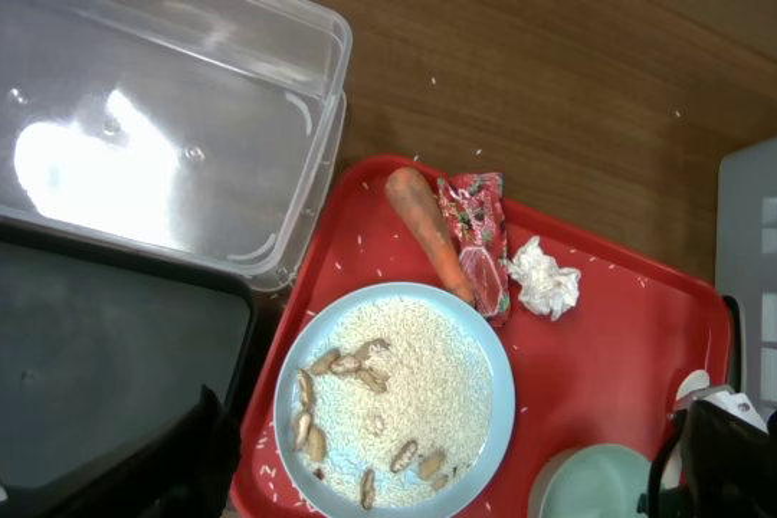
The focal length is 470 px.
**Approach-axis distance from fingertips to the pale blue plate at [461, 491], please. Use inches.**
7.0in

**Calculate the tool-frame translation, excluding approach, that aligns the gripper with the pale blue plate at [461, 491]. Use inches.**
0.1in to the right; 9.9in down

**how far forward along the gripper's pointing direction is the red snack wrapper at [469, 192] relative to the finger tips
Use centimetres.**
31.4cm

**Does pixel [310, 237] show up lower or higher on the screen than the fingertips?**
higher

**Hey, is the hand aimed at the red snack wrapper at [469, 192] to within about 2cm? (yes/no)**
no

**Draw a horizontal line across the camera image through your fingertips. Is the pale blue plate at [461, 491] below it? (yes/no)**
yes

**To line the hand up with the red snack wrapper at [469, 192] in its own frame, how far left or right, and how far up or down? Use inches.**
0.3in to the right; 2.0in down

